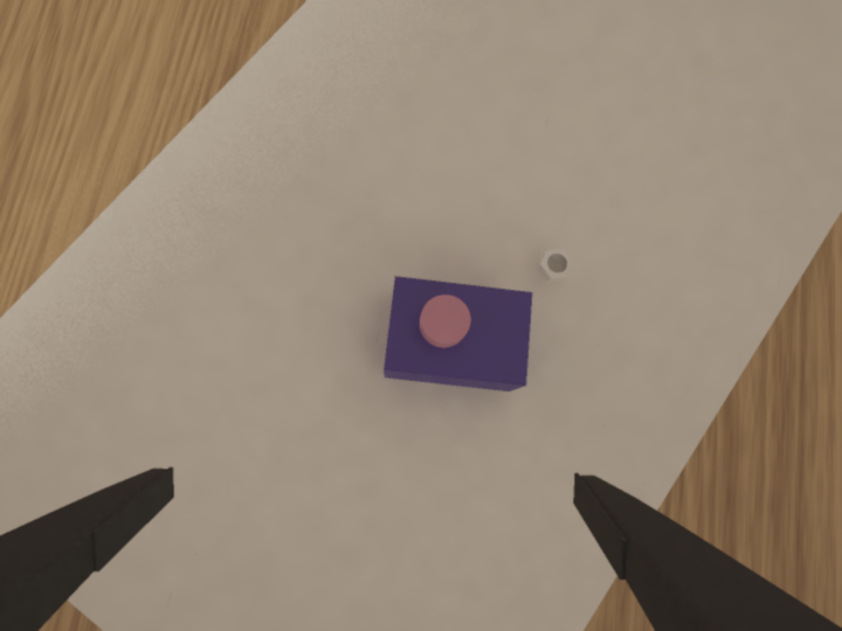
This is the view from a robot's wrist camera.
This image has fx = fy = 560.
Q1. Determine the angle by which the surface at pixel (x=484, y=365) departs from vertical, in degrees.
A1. Approx. 90 deg.

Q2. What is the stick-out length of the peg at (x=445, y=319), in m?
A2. Approx. 0.01 meters.

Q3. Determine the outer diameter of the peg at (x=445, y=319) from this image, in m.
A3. Approx. 0.02 meters.

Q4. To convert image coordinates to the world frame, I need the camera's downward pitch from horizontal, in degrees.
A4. Approx. 78 deg.

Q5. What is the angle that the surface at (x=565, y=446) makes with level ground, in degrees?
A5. Approx. 0 deg.

